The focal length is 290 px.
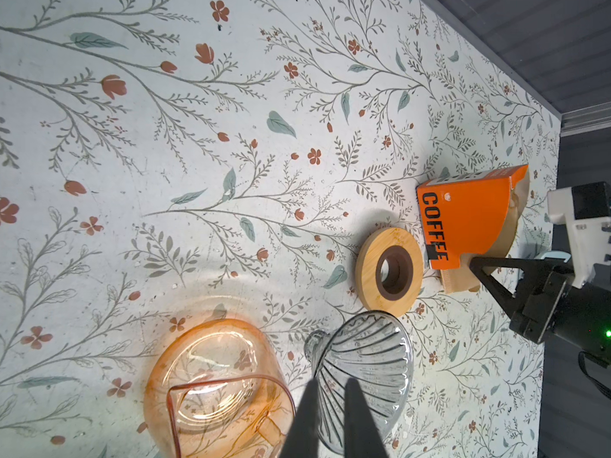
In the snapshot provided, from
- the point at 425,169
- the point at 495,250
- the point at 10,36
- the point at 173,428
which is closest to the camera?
the point at 173,428

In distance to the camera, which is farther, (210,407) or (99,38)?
(210,407)

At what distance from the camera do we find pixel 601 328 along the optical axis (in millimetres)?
228

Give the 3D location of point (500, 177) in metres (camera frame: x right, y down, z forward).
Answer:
(0.206, -0.050, 0.287)

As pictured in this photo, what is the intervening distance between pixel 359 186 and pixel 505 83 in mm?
380

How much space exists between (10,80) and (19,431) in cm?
21.3

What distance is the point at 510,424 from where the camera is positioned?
19.98 inches

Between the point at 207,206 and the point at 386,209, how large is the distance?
20.9cm

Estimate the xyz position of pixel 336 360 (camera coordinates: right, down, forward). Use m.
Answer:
(0.036, 0.137, 0.319)

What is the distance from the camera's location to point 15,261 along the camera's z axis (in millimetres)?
206

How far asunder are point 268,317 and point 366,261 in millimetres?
115

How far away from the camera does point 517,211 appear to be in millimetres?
313

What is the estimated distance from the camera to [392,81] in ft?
1.17

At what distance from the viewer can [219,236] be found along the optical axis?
0.866 feet

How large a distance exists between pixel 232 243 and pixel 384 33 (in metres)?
0.30

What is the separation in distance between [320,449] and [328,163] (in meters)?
0.29

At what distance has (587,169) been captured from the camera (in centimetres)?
60.9

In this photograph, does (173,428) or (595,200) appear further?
(595,200)

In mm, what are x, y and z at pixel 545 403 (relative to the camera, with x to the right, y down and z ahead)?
(558, 378, 619)

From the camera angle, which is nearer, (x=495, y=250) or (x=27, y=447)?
(x=27, y=447)

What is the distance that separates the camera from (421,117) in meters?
0.38

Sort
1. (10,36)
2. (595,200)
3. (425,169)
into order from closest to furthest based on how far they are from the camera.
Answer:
(10,36)
(595,200)
(425,169)

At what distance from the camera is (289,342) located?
29.7 centimetres
